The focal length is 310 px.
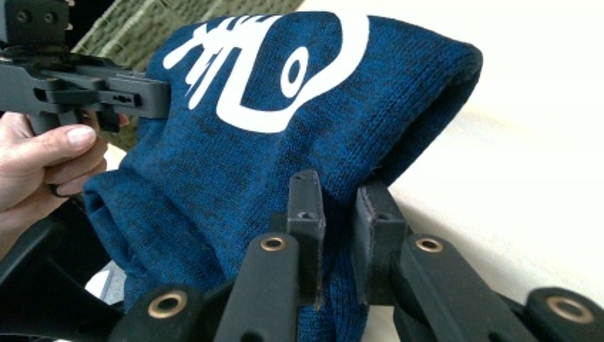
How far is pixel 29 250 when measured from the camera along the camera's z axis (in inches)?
15.66

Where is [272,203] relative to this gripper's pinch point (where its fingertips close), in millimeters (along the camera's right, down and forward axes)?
(-20, 6, 5)

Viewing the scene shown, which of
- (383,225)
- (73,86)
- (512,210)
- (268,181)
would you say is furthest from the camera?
(73,86)

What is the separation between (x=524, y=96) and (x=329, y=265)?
0.513ft

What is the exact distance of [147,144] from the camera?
201mm

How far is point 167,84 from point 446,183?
7.06 inches

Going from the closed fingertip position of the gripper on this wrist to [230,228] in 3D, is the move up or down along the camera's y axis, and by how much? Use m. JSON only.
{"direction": "down", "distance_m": 0.019}

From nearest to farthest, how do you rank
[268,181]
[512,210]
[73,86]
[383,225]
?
[383,225]
[268,181]
[512,210]
[73,86]

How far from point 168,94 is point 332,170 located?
151mm

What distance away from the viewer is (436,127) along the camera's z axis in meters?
0.101

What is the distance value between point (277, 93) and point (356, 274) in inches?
3.34

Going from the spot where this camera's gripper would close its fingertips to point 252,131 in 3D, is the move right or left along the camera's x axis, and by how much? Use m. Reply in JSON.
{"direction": "left", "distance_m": 0.031}

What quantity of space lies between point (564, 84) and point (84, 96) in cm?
27.8

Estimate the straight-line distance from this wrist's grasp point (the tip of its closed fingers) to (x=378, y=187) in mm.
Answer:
26

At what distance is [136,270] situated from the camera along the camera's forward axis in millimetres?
163

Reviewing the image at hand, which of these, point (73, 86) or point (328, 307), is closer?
point (328, 307)

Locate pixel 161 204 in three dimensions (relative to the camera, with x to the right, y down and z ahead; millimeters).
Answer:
(-77, 19, 171)

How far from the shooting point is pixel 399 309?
0.074m

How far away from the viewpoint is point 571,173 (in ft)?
0.464

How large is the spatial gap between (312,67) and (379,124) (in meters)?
0.045

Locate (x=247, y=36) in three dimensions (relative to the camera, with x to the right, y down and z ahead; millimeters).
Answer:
(-29, -72, 166)

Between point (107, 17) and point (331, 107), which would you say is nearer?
point (331, 107)

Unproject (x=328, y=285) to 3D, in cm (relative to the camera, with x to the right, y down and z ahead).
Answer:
(0.8, 3.5, 9.5)

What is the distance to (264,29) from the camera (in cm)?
15.6

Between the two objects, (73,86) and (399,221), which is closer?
(399,221)

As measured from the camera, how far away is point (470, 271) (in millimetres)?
60

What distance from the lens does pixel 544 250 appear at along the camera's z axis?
133 mm
